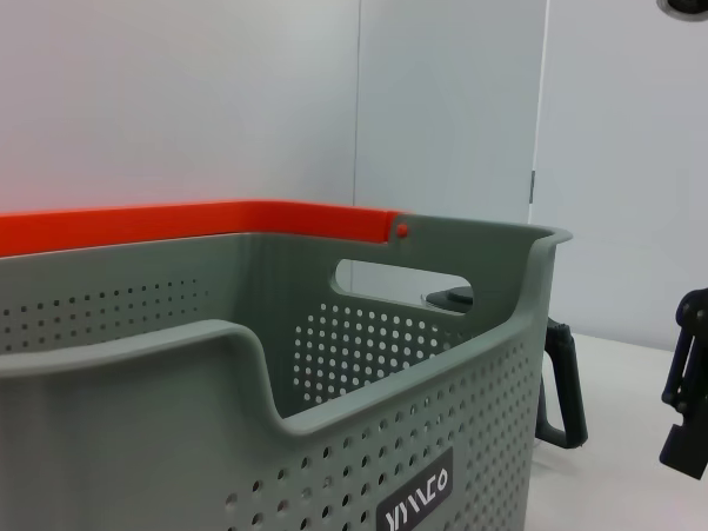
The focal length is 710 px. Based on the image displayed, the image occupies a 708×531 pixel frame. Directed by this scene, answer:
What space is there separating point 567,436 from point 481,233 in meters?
0.189

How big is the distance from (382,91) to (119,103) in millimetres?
286

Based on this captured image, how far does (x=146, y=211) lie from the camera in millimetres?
464

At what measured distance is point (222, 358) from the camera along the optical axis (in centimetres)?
18.5

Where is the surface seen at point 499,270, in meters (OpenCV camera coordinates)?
(0.089, 0.003, 0.440)

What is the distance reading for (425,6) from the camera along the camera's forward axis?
2.319 feet

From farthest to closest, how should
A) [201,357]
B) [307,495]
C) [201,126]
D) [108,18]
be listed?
[201,126]
[108,18]
[307,495]
[201,357]

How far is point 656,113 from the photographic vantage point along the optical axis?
2.842ft

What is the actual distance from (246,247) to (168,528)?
350 mm

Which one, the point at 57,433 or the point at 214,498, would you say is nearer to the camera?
the point at 57,433

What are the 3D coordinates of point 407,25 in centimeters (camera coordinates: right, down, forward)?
(5.1, -22.9, 68.9)

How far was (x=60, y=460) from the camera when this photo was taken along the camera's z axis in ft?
0.516

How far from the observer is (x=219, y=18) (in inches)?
19.94

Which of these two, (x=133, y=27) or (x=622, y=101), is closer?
(x=133, y=27)

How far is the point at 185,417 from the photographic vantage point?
0.181 meters

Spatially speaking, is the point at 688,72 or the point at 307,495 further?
the point at 688,72

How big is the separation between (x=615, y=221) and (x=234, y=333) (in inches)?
32.02

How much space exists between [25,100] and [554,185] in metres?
0.704

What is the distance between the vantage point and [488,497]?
0.346 m

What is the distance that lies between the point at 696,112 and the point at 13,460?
0.861 meters

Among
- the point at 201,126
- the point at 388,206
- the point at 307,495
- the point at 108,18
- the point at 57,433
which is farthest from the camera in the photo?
the point at 388,206

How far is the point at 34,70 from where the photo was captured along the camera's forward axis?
40.6cm

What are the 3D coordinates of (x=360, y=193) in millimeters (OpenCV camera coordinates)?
(6, -66, 662)
